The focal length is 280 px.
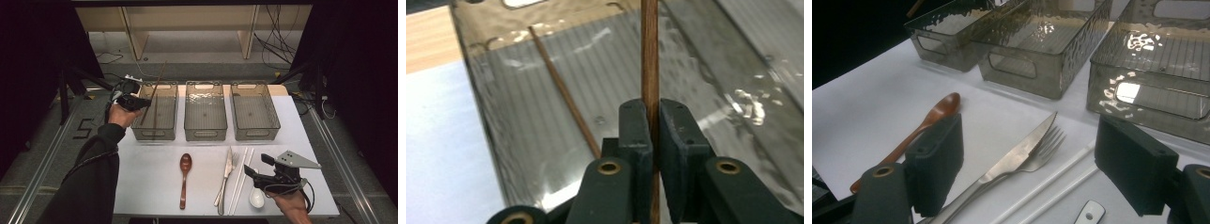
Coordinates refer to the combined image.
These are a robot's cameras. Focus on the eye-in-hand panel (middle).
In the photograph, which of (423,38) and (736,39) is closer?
(736,39)

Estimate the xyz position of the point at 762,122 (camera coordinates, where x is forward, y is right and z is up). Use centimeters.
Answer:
(21.9, 12.8, -0.9)

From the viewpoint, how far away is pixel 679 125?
0.268 feet

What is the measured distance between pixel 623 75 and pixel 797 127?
152 mm

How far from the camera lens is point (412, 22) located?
0.33 metres

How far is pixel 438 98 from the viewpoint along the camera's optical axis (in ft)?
0.88

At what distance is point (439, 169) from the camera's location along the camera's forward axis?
0.795 ft

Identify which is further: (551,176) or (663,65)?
(663,65)

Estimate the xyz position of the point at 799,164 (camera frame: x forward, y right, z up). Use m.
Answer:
(0.198, 0.143, -0.039)

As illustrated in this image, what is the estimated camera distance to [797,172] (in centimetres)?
20.3

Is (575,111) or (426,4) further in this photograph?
(426,4)

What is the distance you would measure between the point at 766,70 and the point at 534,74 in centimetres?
20.1

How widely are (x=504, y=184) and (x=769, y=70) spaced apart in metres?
0.19

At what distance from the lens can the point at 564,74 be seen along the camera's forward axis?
27.6cm

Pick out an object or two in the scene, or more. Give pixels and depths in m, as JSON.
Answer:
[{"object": "brown chopstick", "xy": [650, 25], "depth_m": 0.087}]

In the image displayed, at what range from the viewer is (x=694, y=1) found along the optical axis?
246mm

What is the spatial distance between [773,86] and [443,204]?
0.871 feet

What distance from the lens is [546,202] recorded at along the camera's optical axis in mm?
229
